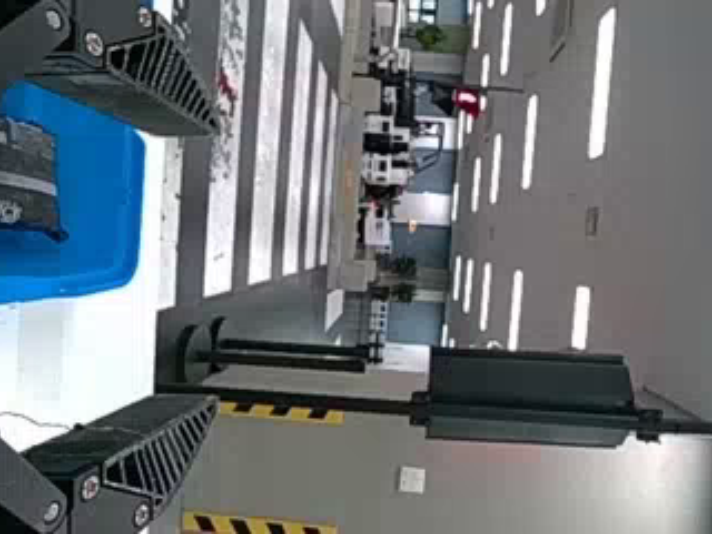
Query: What distance is the small wall plate at pixel (x=412, y=479) from the camera at?
Result: About 7.5 feet.
Query: What distance is pixel (x=285, y=323) from the camera at?
Result: About 13.7 feet.
Query: What distance is the dark panel at pixel (x=530, y=372) from the camera at?
Result: About 5.4 feet.
Query: What distance is pixel (x=223, y=34) from the camera at?
Result: About 8.1 feet.
Query: What distance is pixel (x=606, y=232) from the camera at?
Result: About 12.2 feet.
